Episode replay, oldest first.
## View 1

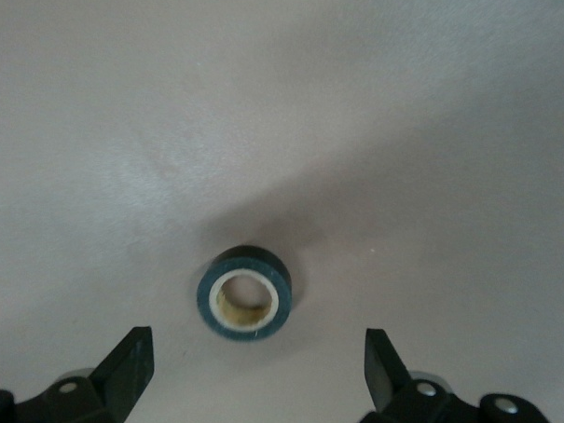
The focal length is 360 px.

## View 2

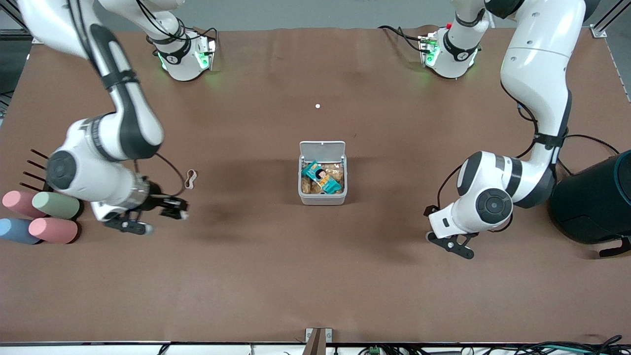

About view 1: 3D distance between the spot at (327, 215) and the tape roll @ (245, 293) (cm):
6.6
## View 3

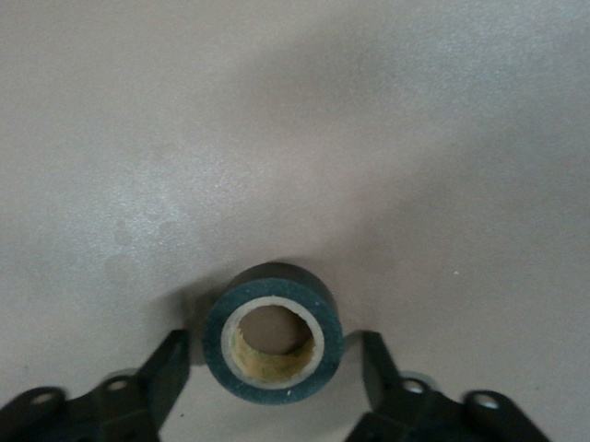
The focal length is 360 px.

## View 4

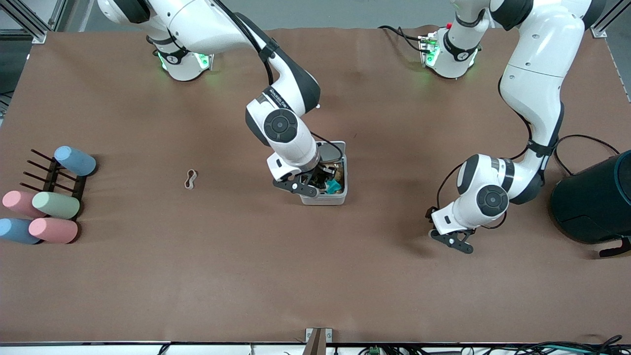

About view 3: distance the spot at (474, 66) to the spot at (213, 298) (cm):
13.1
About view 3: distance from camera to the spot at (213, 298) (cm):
14.5
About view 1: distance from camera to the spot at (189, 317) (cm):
21.8
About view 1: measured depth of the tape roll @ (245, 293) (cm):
21.2
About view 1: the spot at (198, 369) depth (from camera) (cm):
22.7
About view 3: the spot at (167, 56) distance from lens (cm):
12.6
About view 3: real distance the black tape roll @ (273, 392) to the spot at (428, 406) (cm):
5.7
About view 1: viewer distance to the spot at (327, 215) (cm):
19.9
